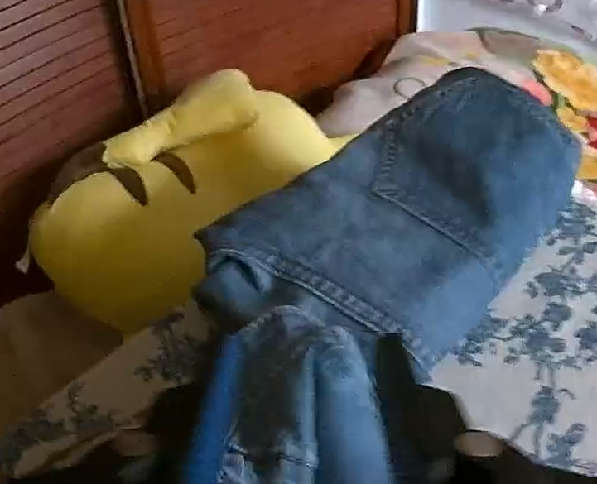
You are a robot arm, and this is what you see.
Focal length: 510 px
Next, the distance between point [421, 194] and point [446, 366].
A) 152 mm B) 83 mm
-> A
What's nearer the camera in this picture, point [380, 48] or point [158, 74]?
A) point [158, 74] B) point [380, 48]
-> A
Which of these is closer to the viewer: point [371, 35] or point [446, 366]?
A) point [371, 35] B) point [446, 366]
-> B
